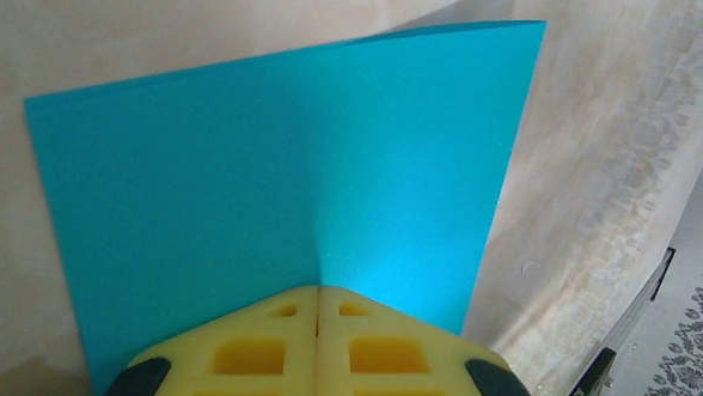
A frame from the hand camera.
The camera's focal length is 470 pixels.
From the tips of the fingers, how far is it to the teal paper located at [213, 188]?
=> 4.1 centimetres.
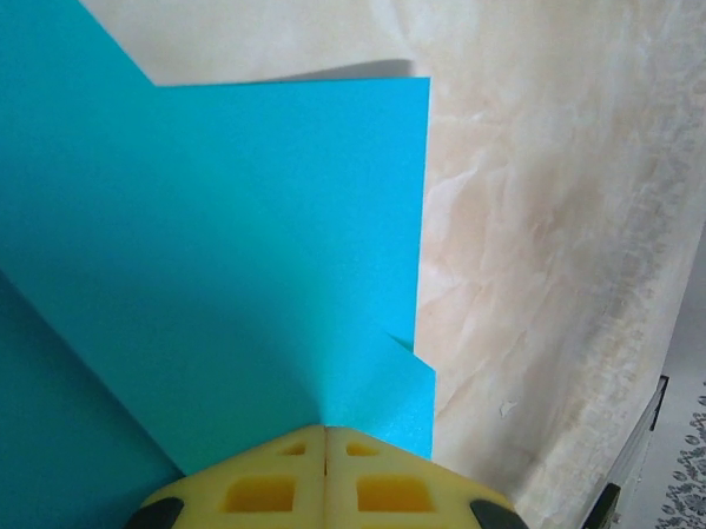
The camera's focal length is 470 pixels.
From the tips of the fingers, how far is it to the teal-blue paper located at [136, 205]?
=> 6.2 centimetres.
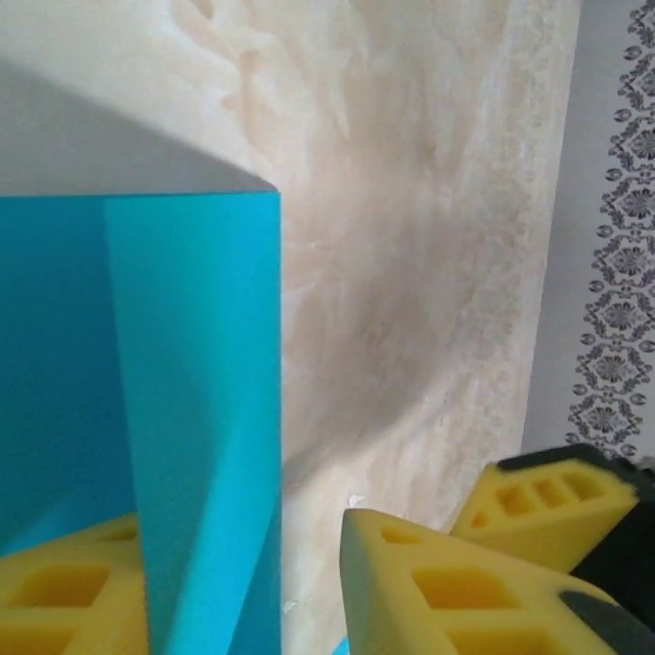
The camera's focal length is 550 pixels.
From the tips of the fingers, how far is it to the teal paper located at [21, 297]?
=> 5.7 centimetres.
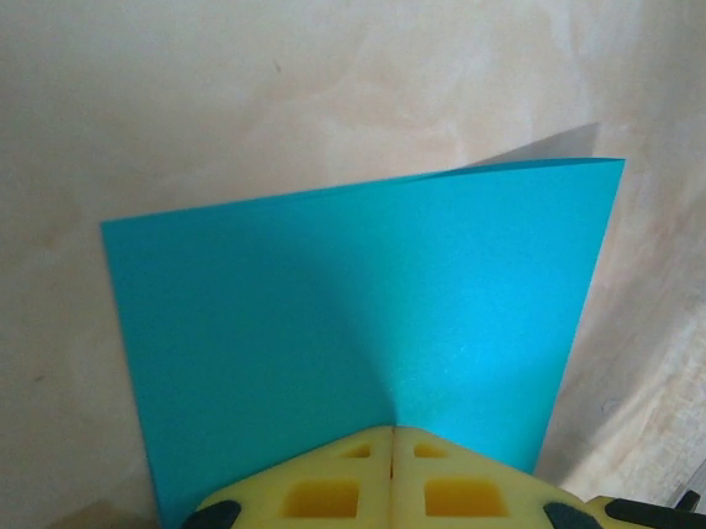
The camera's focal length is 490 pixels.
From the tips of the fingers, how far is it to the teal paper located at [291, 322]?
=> 4.1 centimetres.
